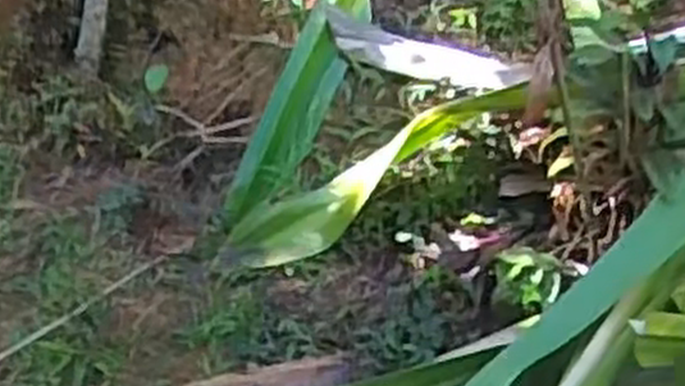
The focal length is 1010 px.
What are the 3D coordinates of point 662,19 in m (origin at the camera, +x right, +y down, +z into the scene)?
(0.526, -0.284, 1.694)

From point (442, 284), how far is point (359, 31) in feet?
1.615

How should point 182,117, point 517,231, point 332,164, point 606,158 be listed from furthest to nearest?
1. point 182,117
2. point 332,164
3. point 517,231
4. point 606,158

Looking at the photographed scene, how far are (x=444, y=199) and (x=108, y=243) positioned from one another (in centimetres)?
56.9

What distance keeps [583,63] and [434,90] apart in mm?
344

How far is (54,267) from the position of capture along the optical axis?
5.422 ft

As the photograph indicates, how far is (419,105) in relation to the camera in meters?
1.567

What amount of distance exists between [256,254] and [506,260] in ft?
1.400

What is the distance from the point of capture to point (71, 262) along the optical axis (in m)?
1.655

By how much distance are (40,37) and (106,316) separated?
2.621 feet

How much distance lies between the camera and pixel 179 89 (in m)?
2.220

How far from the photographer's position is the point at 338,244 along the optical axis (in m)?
1.536

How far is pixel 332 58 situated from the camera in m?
1.727

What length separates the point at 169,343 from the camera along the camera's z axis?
4.907 feet

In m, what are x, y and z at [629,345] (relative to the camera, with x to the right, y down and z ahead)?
(0.289, 0.154, 1.031)

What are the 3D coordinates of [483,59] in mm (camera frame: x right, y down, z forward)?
(229, -217, 1662)

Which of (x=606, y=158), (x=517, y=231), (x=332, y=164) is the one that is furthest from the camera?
(x=332, y=164)

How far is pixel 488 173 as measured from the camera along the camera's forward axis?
157.0cm

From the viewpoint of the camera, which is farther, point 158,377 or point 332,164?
point 332,164

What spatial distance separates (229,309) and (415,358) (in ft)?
1.013

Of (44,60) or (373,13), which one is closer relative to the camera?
(373,13)

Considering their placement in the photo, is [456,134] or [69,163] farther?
[69,163]

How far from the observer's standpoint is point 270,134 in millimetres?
1750
